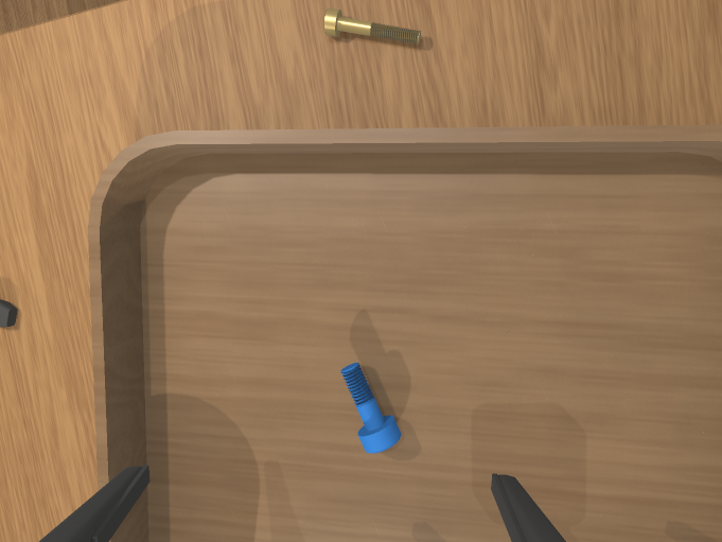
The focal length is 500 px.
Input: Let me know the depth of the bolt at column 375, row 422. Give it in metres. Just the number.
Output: 0.233
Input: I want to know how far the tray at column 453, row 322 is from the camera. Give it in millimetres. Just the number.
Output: 236
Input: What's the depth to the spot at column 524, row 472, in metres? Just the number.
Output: 0.237
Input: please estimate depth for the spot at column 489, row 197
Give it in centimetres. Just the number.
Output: 22.7
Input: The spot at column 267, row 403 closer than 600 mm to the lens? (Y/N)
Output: Y
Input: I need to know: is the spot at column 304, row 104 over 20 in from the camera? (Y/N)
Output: N
